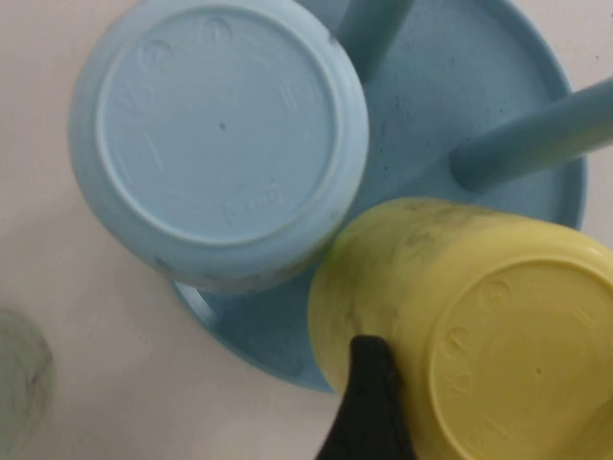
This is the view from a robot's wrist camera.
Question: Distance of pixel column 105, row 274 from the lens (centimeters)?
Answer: The depth is 27.0cm.

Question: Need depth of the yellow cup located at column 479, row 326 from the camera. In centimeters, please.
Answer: Roughly 11.1cm from the viewpoint.

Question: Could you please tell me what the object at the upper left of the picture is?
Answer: An upside-down light blue cup

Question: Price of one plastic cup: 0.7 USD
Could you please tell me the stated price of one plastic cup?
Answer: 0.7 USD

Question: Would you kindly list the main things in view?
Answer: Blue cup, yellow cup, round blue rack with posts, part of a greenish object, dark gripper tip

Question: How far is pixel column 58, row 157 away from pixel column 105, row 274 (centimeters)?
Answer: Close to 5.9cm.

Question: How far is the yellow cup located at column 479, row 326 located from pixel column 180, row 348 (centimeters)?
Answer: Approximately 18.7cm.

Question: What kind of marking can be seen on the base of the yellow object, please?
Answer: Raised molded lettering or symbols

